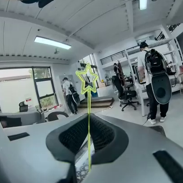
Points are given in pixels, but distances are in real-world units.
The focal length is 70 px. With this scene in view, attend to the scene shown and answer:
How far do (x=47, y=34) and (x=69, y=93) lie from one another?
213.8 centimetres

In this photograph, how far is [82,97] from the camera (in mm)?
3877

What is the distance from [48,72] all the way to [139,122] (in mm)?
4058

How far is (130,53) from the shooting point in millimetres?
1973

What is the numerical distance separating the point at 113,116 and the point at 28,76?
3.621m

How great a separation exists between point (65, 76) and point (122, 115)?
9.322 ft

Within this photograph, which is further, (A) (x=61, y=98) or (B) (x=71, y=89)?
(A) (x=61, y=98)

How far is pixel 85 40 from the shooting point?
2210 mm

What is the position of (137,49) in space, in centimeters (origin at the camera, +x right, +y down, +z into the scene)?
(152.2, -131.6, 166.5)

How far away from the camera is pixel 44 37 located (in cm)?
110.3

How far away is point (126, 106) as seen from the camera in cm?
201.3

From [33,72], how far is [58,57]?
1.418 metres

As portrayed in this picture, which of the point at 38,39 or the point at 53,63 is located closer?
the point at 38,39

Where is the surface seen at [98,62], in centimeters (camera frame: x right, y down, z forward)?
(73.1, -278.8, 611.7)

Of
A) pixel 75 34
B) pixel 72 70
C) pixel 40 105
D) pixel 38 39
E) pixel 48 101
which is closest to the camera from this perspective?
pixel 38 39

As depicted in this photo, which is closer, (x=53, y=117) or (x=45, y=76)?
(x=53, y=117)

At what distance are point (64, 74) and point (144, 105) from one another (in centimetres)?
343.7

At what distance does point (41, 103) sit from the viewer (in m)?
2.625

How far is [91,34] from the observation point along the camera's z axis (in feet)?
6.250

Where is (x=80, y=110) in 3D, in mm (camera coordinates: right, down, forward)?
(-519, 860, 3070)

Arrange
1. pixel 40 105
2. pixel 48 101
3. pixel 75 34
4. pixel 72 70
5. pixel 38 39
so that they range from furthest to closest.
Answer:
pixel 72 70
pixel 48 101
pixel 40 105
pixel 75 34
pixel 38 39

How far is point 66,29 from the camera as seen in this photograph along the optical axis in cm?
137.8

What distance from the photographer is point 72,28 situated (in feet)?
4.607
